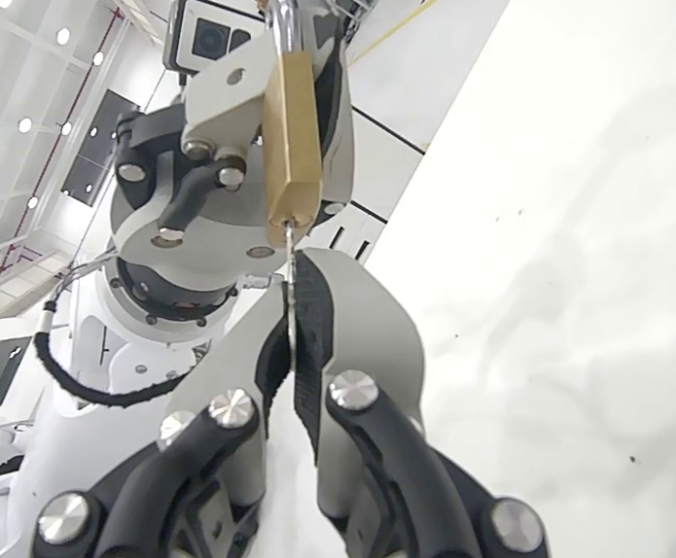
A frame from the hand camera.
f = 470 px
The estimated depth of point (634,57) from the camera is 31.4 centimetres.
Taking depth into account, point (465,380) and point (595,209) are 13.1 centimetres apart.
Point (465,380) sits 32.5 centimetres from the camera.
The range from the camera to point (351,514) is 8.7 centimetres.
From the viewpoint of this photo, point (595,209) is 29.0 centimetres away.
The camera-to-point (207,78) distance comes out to 13.2 centimetres.
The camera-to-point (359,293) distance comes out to 10.6 centimetres.
